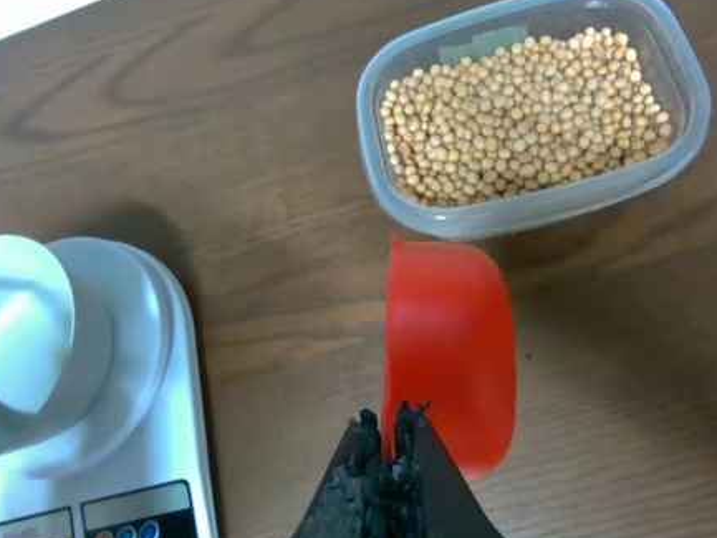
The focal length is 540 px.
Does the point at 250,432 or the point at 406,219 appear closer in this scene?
the point at 406,219

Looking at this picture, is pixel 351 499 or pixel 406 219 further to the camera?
pixel 406 219

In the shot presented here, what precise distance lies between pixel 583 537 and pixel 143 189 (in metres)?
0.349

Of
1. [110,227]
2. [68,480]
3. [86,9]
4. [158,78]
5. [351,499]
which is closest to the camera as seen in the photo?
[351,499]

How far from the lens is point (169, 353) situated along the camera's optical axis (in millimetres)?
309

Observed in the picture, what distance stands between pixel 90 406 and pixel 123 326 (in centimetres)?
4.5

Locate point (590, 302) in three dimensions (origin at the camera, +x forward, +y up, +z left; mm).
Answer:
(290, -18, -127)

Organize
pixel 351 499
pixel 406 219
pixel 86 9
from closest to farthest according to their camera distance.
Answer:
pixel 351 499
pixel 406 219
pixel 86 9

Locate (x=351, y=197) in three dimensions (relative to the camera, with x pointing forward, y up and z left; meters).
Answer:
(0.345, 0.045, 0.004)

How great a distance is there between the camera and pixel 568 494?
26.3cm

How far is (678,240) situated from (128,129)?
14.97 inches

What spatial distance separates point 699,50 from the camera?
323mm

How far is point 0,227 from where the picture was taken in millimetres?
411

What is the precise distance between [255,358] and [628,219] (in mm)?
232

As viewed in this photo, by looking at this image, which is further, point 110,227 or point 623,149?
point 110,227

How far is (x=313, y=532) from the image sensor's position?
0.214ft

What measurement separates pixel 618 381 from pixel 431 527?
250mm

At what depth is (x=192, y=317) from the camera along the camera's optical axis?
1.088 ft

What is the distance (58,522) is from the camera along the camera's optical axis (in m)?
0.304

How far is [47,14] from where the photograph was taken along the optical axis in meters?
0.469

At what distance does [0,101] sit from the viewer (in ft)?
1.492

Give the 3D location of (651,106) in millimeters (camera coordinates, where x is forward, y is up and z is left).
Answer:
(261, 80, -145)

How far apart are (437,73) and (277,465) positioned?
0.236m
